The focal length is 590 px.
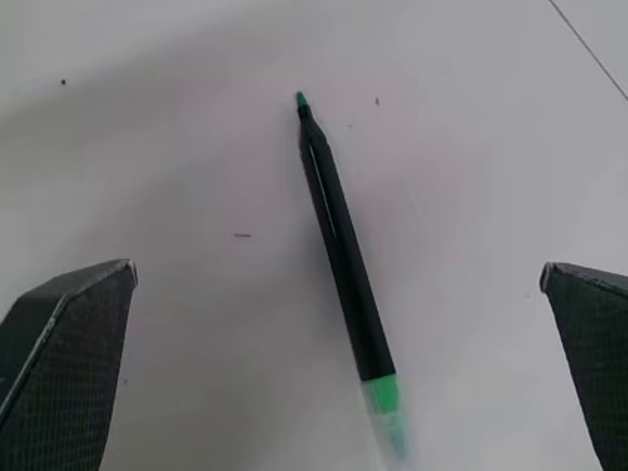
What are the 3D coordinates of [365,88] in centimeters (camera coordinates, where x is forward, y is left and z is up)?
(20.7, -1.8, 5.1)

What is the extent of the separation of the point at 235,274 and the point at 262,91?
63mm

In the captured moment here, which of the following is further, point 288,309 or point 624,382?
point 288,309

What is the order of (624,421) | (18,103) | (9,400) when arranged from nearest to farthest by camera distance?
(9,400)
(624,421)
(18,103)

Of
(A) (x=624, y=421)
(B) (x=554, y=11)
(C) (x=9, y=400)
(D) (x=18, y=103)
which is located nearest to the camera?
(C) (x=9, y=400)

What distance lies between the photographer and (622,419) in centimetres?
8.3

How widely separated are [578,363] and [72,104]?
15.1 centimetres

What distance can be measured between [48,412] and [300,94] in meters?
0.149

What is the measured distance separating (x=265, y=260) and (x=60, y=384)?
109 millimetres

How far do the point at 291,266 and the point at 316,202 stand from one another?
0.022 metres

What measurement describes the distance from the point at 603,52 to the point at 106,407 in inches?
10.24

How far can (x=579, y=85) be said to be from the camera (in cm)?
25.4

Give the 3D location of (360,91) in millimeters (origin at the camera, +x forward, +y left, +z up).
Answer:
(206, -16, 50)

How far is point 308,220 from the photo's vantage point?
0.181 m

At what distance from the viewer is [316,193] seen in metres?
0.184

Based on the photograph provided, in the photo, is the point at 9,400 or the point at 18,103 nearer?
the point at 9,400

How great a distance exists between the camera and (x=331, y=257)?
0.584ft

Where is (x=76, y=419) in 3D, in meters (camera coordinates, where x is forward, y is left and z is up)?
(0.073, 0.031, -0.024)

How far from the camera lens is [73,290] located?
0.242 ft

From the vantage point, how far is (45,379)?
6.4cm

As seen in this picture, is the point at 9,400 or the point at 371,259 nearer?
the point at 9,400

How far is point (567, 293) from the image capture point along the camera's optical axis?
0.326 ft

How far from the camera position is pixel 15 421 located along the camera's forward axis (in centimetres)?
5.8
